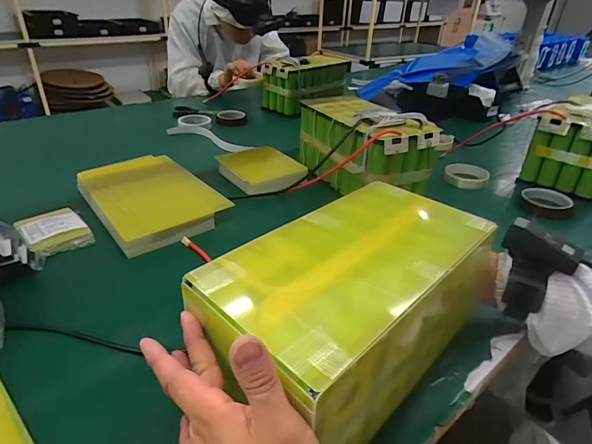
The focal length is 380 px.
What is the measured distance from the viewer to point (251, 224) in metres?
0.661

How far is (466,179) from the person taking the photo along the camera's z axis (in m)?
0.771

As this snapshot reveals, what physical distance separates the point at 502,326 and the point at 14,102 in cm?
285.0

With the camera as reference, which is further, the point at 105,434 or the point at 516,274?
the point at 516,274

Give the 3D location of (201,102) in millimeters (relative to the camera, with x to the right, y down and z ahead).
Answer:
(-296, -373, 1164)

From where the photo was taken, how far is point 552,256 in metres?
0.399

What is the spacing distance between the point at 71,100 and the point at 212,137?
190.5cm

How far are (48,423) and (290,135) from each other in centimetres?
83.5

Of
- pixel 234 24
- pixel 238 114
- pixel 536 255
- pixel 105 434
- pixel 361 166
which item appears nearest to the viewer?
pixel 105 434

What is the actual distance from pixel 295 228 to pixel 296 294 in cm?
9.2

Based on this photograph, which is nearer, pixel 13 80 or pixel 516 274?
pixel 516 274

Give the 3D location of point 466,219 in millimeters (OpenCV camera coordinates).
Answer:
(176, -3, 396)

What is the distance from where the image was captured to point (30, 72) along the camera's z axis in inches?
86.19

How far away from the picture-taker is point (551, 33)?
2035 mm

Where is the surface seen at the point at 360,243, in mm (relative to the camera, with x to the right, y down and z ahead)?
(60, 20, 353)

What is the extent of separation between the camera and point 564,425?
1.060 metres

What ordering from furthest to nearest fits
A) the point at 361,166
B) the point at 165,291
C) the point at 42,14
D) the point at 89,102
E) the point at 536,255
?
the point at 89,102
the point at 42,14
the point at 361,166
the point at 165,291
the point at 536,255

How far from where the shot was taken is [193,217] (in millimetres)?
593

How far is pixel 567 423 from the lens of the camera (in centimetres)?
106.5

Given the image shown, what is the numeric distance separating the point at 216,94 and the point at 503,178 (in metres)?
0.848

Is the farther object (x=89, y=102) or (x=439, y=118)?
(x=89, y=102)

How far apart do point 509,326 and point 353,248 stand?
9.85 inches

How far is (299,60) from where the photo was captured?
1.061 m
